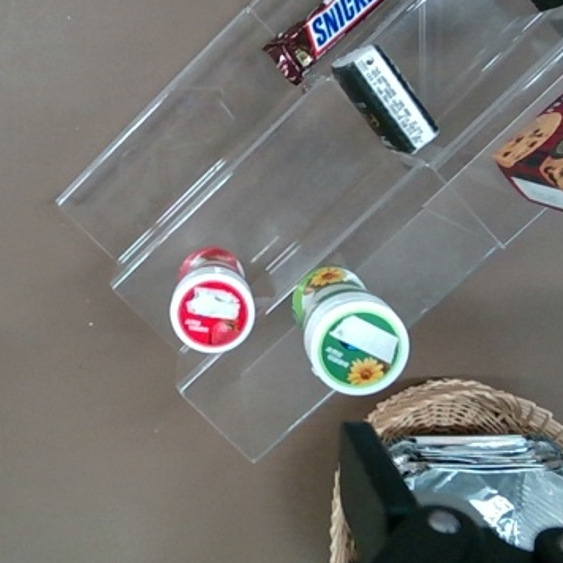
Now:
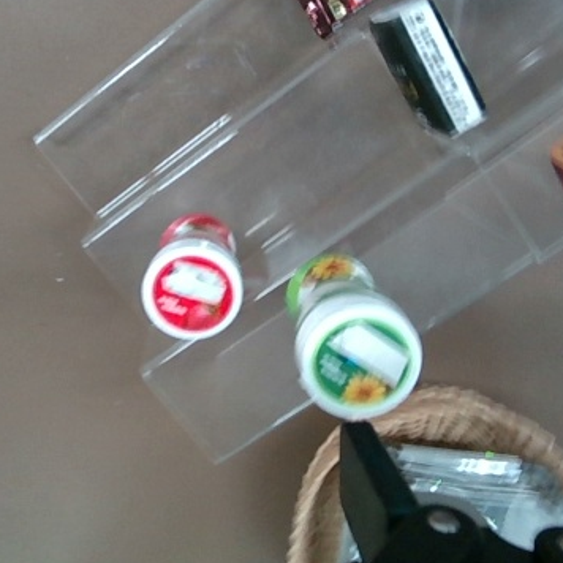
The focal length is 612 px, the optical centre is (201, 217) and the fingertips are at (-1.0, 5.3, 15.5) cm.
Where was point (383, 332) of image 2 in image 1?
[374, 320]
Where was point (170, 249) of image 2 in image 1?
[188, 278]
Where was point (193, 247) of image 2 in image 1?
[208, 274]
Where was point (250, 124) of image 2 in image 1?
[243, 164]
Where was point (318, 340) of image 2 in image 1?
[321, 333]
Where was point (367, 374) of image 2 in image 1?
[366, 355]
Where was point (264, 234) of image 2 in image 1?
[267, 259]
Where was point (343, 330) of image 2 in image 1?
[341, 321]
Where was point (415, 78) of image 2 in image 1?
[373, 109]
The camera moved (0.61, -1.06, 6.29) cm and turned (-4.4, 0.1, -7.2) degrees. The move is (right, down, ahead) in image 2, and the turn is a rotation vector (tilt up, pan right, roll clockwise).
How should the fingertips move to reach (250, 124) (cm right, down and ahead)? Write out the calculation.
Same point in image 1: (243, 164)
Lens distortion: small
Corrected for the turn = (243, 164) rotated by (4.4, -0.1, 7.2) degrees = (252, 122)
Disparity in x = 252 - 250 = 2 px, too small to triangulate
Depth ≈ 39.6 cm
Right of the camera = (x - centre x) × depth / focal length = (250 - 201) × 39.6 / 612 = 3.2 cm
Down from the camera = (y - centre y) × depth / focal length = (124 - 217) × 39.6 / 612 = -6.0 cm
Offset = (right, down, depth) - fingertips = (3.2, -6.0, 39.6) - (-1.0, 5.3, 15.5) = (4.2, -11.3, 24.1) cm
If I closed now, would that point be between the fingertips? no
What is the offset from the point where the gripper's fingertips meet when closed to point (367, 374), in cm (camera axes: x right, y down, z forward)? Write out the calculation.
Same point in image 1: (366, 355)
Lens distortion: small
Corrected for the turn = (366, 355) rotated by (4.4, -0.1, 7.2) degrees = (347, 326)
Disparity in y = 326 - 374 = -48 px
Pixels from centre = 326 - 217 = 109 px
Depth = (focal length × move down - pixels from centre × move ahead) / disparity = (612 × (-1.06) - 109 × 6.29) / (-48) = (-648.72 - 685.61) / (-48) = -1334.33 / (-48) = 27.8 cm
Right of the camera = (x - centre x) × depth / focal length = (367 - 201) × 27.8 / 612 = 7.5 cm
Down from the camera = (y - centre y) × depth / focal length = (374 - 217) × 27.8 / 612 = 7.1 cm
Offset = (right, down, depth) - fingertips = (7.5, 7.1, 27.8) - (-1.0, 5.3, 15.5) = (8.5, 1.8, 12.3) cm
If I closed now, would that point be between the fingertips? no
